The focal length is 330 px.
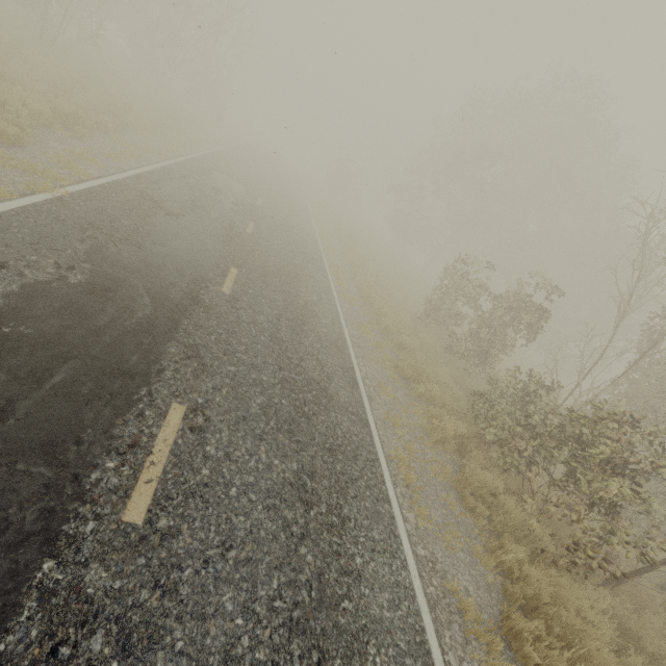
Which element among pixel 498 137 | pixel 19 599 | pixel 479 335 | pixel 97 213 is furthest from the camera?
pixel 498 137

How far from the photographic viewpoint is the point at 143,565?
2.76m

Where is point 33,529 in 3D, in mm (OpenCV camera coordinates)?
(-2293, 1504, 2553)

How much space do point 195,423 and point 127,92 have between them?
21.8 metres

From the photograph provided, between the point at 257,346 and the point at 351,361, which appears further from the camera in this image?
the point at 351,361

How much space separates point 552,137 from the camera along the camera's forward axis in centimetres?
2502

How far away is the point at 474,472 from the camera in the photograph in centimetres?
740

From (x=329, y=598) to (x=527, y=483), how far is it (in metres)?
7.88

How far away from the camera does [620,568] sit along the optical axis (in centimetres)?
594

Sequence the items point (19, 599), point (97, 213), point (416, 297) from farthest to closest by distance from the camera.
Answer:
point (416, 297), point (97, 213), point (19, 599)

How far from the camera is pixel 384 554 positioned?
14.5 ft

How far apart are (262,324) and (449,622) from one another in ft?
18.8

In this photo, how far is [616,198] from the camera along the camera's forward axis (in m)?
28.7

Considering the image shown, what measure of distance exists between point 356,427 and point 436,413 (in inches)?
144

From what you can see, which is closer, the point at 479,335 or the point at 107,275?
the point at 107,275

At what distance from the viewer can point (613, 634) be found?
6.04 meters

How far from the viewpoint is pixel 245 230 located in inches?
449

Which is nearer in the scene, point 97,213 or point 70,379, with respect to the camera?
point 70,379

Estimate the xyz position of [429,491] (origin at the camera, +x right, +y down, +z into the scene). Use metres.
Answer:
(1.86, 3.07, 6.44)

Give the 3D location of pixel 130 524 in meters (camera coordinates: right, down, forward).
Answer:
(-1.78, 1.69, 2.93)

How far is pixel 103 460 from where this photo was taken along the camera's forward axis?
3.21 meters

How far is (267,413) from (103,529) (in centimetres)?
250
